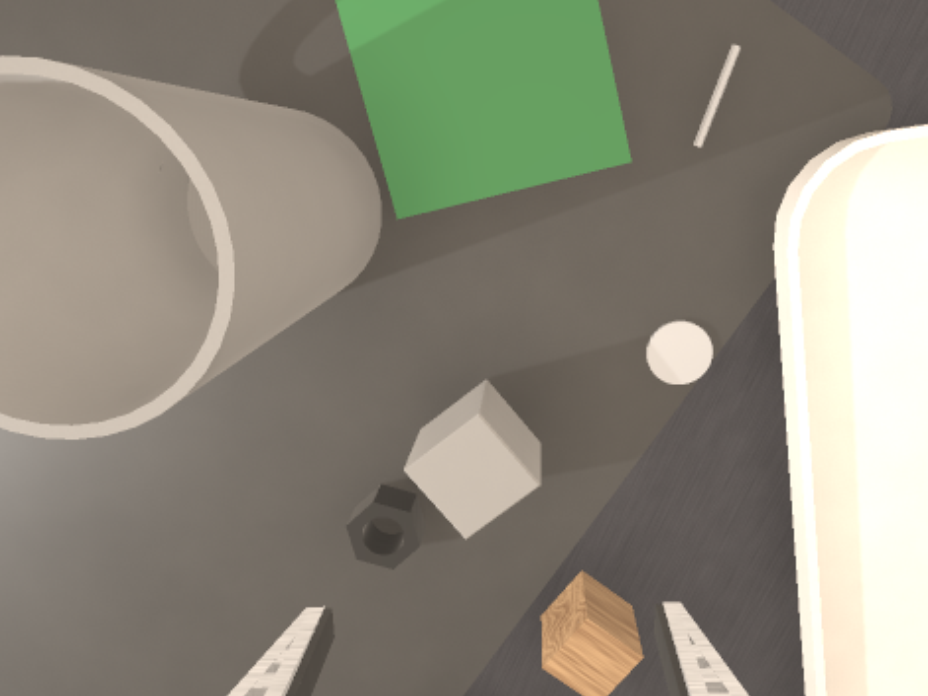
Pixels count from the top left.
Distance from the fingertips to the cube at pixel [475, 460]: 6.7 centimeters.
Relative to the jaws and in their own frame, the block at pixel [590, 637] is 3.1 centimeters to the right, 7.0 centimeters down and 7.1 centimeters forward.
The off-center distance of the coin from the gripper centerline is 6.5 centimeters to the right.
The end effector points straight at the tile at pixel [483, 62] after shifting 0.8 centimeters to the left and 13.9 centimeters up.
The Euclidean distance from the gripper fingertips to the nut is 11.5 centimeters.
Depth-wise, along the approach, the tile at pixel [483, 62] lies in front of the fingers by 9.9 centimeters.
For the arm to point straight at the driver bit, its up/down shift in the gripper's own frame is 12.8 centimeters up.
